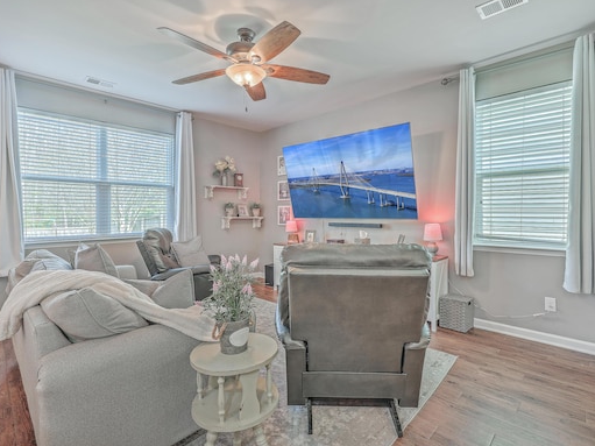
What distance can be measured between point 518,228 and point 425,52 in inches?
75.3

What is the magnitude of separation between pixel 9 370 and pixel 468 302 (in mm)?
3993

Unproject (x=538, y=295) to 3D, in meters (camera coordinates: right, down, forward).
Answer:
(2.25, 0.67, 3.01)

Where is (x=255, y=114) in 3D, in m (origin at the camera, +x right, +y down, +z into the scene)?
(-0.64, -1.65, 4.89)

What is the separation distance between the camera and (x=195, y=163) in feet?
16.3

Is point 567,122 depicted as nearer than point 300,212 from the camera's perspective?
Yes

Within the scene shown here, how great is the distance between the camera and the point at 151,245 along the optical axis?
3.76 metres

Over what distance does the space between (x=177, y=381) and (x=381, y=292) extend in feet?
3.60

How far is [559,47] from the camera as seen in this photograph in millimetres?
2826

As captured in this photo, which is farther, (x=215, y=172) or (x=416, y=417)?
(x=215, y=172)

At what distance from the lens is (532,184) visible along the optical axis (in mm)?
3045

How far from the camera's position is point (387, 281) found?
5.37 feet

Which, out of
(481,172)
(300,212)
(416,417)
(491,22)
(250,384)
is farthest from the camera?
(300,212)

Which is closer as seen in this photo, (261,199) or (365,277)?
(365,277)

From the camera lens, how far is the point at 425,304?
1698mm

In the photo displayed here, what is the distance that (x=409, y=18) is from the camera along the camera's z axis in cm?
244

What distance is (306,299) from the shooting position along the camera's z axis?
1692 mm

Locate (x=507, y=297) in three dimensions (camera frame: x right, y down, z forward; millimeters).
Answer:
(2068, 734, 3182)

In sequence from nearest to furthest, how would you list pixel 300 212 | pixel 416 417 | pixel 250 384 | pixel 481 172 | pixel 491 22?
pixel 250 384 → pixel 416 417 → pixel 491 22 → pixel 481 172 → pixel 300 212

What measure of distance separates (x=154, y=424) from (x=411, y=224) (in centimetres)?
334

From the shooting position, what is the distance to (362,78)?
3556 millimetres

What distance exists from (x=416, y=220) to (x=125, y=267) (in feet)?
11.4

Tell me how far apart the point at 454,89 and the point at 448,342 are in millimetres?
2637
